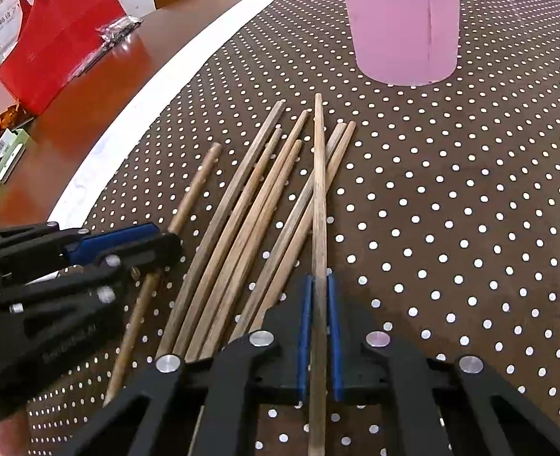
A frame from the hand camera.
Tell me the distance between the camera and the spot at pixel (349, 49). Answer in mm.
219 mm
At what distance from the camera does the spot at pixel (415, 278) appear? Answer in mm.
120 mm
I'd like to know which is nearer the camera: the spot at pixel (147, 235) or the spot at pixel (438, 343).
the spot at pixel (438, 343)
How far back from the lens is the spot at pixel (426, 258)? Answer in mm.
122 mm
